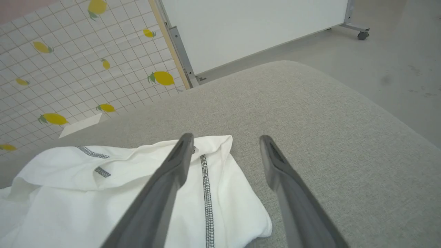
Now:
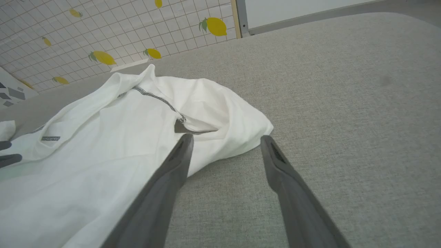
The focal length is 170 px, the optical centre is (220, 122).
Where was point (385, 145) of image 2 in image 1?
[258, 169]
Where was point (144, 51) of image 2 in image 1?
[96, 107]
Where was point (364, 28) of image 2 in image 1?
[257, 79]
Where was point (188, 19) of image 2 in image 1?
[137, 74]
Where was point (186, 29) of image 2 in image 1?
[136, 83]
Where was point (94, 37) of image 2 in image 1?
[43, 101]
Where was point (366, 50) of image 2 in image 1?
[255, 98]
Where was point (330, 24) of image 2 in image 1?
[235, 79]
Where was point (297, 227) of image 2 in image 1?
on the gripper
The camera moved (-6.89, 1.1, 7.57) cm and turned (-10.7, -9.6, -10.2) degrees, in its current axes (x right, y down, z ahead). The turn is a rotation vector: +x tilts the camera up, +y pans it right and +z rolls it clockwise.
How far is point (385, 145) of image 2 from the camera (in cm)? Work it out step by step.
Match in image 1: (258, 169)
Lens distortion: too large to triangulate
Depth ≈ 14.8 cm
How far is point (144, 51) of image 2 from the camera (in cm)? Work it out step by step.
Match in image 1: (96, 107)
Lens distortion: small
Without the rotation = (96, 107) rotated by (10.7, 9.6, 10.2) degrees = (138, 59)
Disparity in y = 59 - 51 = 8 px, too small to triangulate
Depth ≈ 83.9 cm
